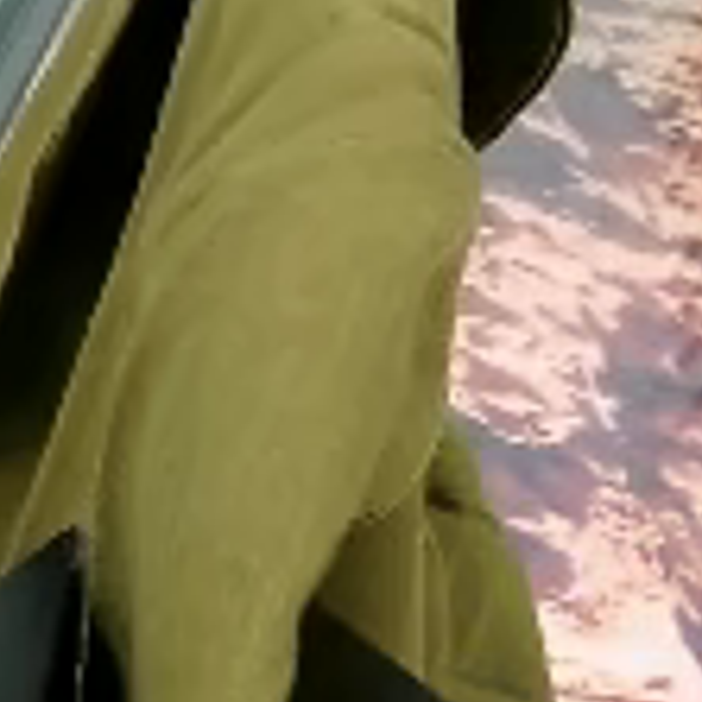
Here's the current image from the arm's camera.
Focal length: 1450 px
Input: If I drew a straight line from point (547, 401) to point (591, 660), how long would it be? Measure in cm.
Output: It comes to 13.1 cm.
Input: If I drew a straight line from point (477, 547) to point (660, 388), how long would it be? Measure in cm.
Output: It comes to 21.0 cm.
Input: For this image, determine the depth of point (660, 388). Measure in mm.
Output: Estimated at 647 mm.
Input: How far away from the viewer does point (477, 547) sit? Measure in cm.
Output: Roughly 46.4 cm from the viewpoint.
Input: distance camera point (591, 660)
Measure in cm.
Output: The camera is 52.3 cm from point (591, 660).
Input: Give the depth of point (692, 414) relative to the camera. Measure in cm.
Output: 64.0 cm, roughly.
